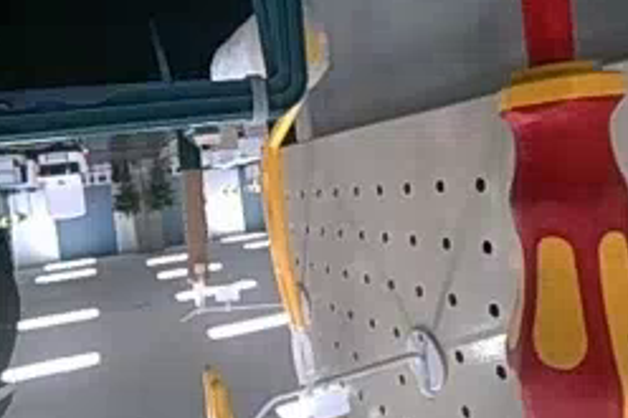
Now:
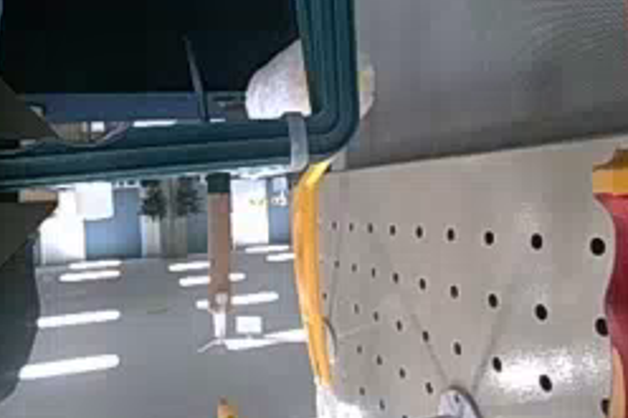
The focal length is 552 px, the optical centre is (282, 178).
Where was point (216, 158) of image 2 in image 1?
[182, 114]
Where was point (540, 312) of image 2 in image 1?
[486, 248]
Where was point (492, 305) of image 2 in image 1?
[446, 247]
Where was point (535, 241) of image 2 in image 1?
[479, 185]
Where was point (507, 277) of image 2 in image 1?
[457, 221]
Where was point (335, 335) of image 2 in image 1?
[309, 298]
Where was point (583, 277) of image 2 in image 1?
hidden
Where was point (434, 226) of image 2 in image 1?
[392, 183]
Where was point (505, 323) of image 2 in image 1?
[457, 261]
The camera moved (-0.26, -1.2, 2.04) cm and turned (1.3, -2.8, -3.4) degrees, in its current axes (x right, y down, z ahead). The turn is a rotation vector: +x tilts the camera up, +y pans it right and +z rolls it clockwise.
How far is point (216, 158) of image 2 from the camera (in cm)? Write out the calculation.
Match in image 1: (182, 114)
Lens distortion: small
Corrected for the turn = (182, 114) rotated by (-1.3, 2.8, 3.4) degrees = (213, 122)
Shift in y = 122 - 158 = -36 px
Pixels from centre = 122 - 178 = -56 px
Depth = (focal length × move down - pixels from centre × move ahead) / shift = (552 × (-1.2) - (-56) × 2.04) / (-36) = (-662.4 - (-114.24)) / (-36) = -548.16 / (-36) = 15.2 cm
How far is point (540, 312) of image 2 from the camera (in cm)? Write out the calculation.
Match in image 1: (486, 248)
Lens distortion: small
Corrected for the turn = (486, 248) rotated by (-1.3, 2.8, 3.4) degrees = (513, 275)
Shift in y = 275 - 312 = -37 px
Pixels from centre = 275 - 178 = 97 px
Depth = (focal length × move down - pixels from centre × move ahead) / shift = (552 × (-1.2) - 97 × 2.04) / (-37) = (-662.4 - 197.88) / (-37) = -860.28 / (-37) = 23.3 cm
